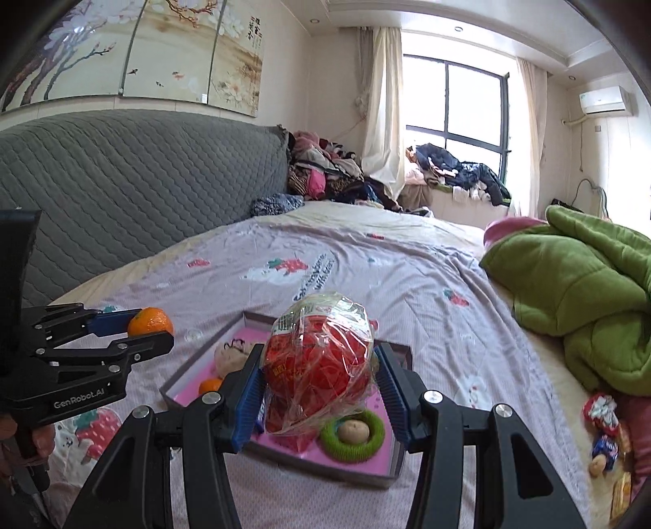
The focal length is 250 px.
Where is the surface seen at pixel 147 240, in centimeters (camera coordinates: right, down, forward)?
(-64.3, -16.2, 74.0)

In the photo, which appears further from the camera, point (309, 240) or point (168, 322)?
point (309, 240)

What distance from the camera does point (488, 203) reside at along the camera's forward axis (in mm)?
2254

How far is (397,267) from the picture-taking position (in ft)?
2.264

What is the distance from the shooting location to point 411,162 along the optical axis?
8.108 ft

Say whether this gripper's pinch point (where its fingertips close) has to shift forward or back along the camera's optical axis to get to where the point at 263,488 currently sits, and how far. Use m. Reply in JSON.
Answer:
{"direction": "forward", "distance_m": 0.057}

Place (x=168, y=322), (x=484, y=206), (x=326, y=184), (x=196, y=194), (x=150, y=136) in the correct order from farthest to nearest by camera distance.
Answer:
(x=484, y=206) → (x=326, y=184) → (x=196, y=194) → (x=150, y=136) → (x=168, y=322)

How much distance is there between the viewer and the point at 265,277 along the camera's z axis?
61.6 centimetres

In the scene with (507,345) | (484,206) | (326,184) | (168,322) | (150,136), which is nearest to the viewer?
(168,322)

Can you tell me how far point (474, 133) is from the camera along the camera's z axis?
8.012 feet

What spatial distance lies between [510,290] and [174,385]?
821 mm

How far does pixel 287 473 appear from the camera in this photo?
20.8 centimetres

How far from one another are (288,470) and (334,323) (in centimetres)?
21.9

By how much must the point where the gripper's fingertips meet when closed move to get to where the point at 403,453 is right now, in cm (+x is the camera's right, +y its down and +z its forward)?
(8.2, 13.8, 7.9)

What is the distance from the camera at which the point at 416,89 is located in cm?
243.5

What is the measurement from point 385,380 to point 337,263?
2.055 feet

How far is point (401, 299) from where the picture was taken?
21.80 inches

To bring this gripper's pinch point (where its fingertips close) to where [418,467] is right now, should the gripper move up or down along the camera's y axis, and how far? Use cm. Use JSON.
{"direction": "down", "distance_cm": 17.0}

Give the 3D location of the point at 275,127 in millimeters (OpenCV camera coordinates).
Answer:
(-374, -1238, 1659)

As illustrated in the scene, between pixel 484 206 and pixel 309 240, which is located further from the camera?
pixel 484 206

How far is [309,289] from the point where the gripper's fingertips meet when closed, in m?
0.448

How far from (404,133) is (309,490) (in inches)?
108.77

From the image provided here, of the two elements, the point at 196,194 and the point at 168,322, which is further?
the point at 196,194

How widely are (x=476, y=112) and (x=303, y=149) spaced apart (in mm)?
2594

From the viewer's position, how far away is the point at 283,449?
0.769 ft

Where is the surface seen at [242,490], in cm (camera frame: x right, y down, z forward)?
(-8.2, 20.8, 18.0)

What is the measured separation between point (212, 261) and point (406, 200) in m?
2.305
